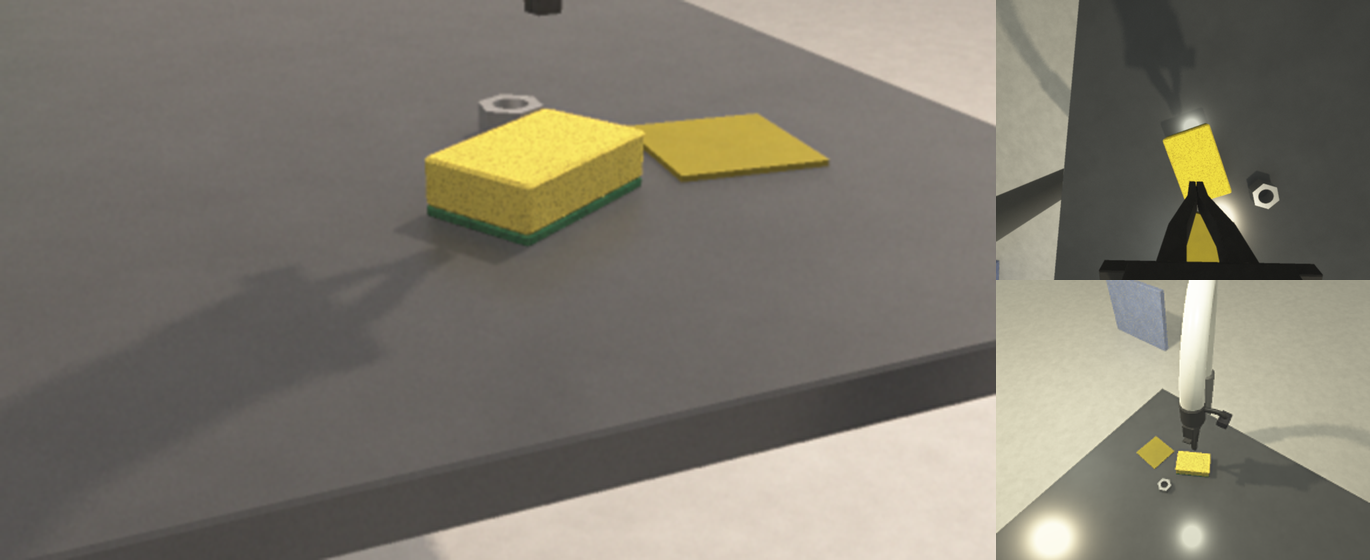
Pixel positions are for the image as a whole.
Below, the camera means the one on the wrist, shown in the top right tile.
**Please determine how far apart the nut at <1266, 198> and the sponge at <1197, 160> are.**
14.0 centimeters

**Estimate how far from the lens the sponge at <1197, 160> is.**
24.4 centimeters

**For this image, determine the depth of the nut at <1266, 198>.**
27.4 centimeters

